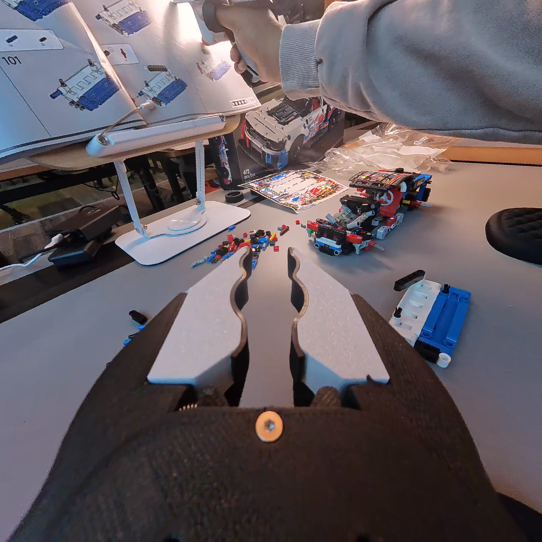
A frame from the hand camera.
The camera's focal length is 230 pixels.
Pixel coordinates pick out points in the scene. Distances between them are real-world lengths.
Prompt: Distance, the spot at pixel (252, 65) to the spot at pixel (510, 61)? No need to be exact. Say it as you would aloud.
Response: Thirty-two centimetres

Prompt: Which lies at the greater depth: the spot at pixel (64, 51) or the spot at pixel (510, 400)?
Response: The spot at pixel (64, 51)

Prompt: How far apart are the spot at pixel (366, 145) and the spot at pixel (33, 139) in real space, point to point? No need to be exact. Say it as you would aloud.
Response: Sixty centimetres

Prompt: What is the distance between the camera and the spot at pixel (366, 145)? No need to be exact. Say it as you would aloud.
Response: Fifty-five centimetres

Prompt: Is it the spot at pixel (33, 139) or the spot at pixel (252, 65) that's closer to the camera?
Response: The spot at pixel (33, 139)

